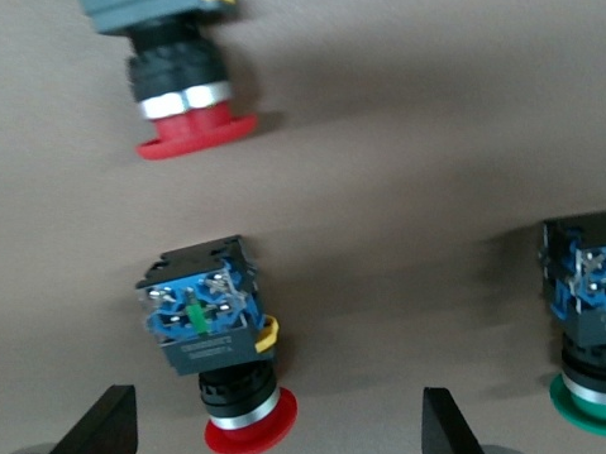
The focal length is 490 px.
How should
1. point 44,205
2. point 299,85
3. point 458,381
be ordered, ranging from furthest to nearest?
point 458,381
point 44,205
point 299,85

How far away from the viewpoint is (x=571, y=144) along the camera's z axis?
17.5cm

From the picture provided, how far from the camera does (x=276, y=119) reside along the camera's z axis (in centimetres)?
17.4

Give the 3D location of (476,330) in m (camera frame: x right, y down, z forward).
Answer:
(0.073, 0.044, 0.206)

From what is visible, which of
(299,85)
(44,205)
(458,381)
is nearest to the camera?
(299,85)

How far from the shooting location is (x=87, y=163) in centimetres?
18.3

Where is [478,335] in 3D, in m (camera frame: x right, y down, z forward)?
(0.075, 0.046, 0.207)

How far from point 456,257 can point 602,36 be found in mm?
93

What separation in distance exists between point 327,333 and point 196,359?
0.057 metres

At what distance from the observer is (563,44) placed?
0.162m

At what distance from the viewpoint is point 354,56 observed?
6.51 inches

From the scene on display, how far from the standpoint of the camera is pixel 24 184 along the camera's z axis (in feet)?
0.613

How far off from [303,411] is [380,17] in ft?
0.553

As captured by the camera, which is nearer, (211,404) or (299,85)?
(299,85)

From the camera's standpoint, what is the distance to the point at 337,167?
0.593 ft

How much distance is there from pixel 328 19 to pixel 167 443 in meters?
0.200

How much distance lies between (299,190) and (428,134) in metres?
0.051

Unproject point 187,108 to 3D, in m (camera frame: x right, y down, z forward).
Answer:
(-0.034, -0.035, 0.143)

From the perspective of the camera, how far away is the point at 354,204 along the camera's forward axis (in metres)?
0.186

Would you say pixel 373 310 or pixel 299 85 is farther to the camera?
pixel 373 310

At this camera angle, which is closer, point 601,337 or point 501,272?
point 601,337

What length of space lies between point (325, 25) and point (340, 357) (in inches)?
5.27

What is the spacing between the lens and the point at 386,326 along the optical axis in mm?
207
